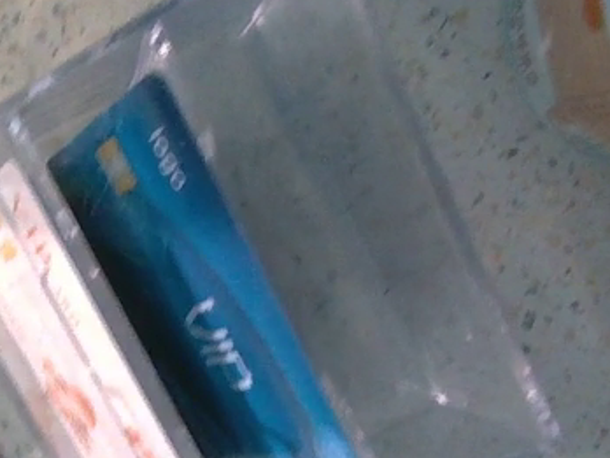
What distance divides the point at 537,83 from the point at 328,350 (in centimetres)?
8.4

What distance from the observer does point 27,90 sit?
176mm

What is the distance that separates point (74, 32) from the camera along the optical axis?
0.18 m

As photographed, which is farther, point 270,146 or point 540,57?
point 270,146

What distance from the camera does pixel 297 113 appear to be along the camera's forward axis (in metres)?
0.18

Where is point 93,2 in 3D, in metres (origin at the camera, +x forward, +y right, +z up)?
(0.177, -0.054, 0.058)

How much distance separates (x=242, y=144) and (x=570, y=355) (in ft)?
0.34

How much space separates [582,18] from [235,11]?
8.1 cm

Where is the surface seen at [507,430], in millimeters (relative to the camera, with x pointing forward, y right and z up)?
(188, 55, -55)

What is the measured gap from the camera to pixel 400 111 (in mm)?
180

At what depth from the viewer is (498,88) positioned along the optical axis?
0.18 m

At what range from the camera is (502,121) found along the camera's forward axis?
0.592 ft

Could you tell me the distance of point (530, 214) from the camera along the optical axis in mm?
183

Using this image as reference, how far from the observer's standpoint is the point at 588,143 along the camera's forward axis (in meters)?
0.17

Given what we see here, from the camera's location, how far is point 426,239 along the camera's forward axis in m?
0.18

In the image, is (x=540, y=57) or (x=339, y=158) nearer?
(x=540, y=57)

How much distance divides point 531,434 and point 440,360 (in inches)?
1.29

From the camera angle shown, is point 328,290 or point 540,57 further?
point 328,290

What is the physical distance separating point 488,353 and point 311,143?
0.242 ft

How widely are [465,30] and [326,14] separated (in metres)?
0.04

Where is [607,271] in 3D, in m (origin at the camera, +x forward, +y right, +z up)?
(0.184, 0.079, -0.011)
